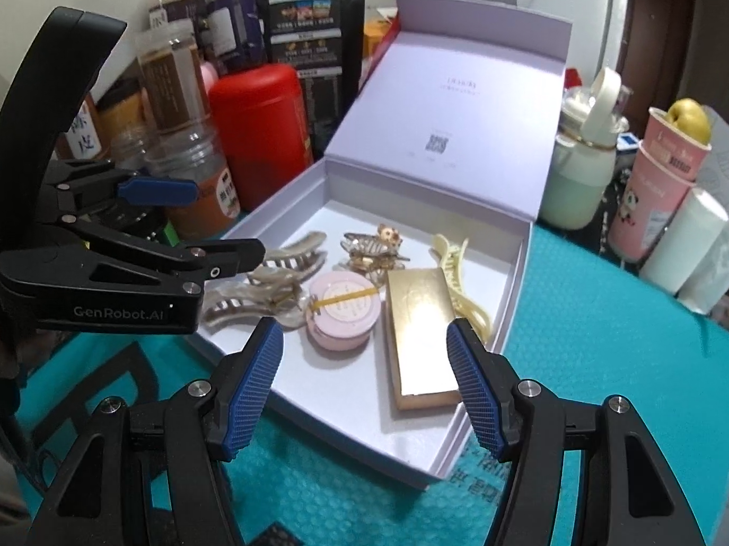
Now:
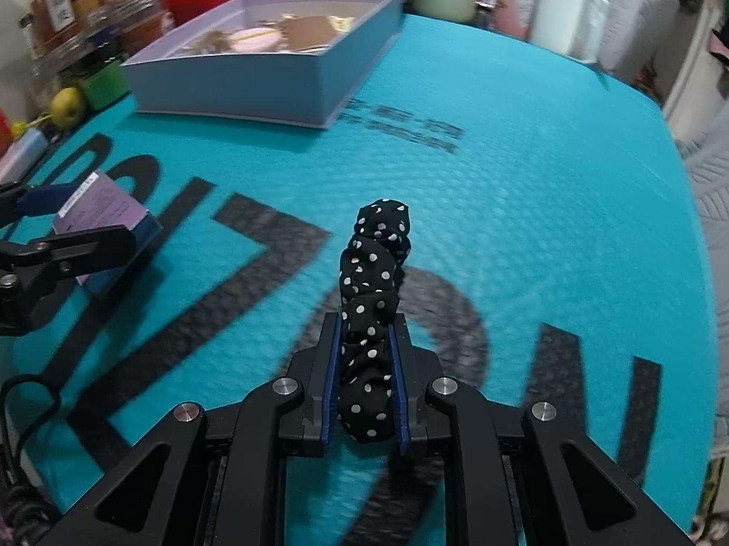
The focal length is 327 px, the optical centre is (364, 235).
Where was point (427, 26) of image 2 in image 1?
[544, 254]
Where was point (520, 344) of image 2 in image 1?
out of view
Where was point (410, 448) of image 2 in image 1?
on the gripper
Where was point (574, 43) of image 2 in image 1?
[688, 280]
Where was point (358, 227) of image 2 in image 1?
out of view
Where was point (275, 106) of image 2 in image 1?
[377, 463]
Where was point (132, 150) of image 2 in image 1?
hidden
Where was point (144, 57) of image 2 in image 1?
hidden
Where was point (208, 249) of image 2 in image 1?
out of view
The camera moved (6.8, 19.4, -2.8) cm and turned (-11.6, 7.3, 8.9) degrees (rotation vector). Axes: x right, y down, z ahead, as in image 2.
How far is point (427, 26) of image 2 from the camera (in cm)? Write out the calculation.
Same point in image 1: (544, 254)
Lens distortion: too large to triangulate
Estimated depth ≈ 34.3 cm
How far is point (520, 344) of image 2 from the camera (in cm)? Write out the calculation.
Same point in image 1: out of view, so can't triangulate
Estimated depth ≈ 13.0 cm
